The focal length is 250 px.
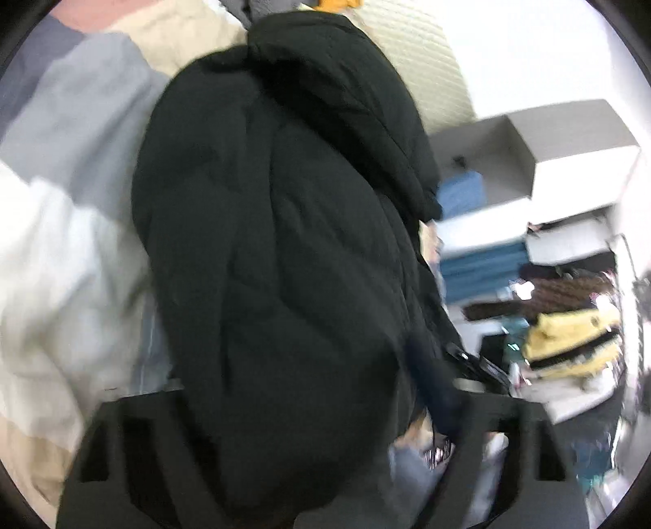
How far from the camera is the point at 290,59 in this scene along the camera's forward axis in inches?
7.22

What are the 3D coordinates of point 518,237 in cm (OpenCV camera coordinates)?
(169.6, -26.9, 167.1)

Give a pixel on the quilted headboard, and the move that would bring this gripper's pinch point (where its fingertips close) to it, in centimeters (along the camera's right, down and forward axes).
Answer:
(419, 69), offset (49.7, -105.0, 77.9)

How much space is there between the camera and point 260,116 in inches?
8.02

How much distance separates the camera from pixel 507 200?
1285 mm

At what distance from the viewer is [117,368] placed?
4.25 inches

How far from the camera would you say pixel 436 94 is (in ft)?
3.402

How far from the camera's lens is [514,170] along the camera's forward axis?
1267 mm

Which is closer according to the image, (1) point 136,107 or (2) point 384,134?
(1) point 136,107

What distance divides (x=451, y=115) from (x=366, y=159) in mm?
1347

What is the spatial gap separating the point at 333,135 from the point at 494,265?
2.202 metres

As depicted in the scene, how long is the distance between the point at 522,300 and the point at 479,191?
2.235ft

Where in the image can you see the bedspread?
(73, 228)

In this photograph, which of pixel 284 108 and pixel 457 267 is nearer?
pixel 284 108

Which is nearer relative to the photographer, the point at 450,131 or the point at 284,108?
the point at 284,108

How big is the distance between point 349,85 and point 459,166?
1.741 metres

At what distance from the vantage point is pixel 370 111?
0.851 ft

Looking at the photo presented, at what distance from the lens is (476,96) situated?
1.051m

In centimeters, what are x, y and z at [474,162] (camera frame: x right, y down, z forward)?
(112.8, -78.7, 149.2)

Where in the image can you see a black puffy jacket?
[285,244]
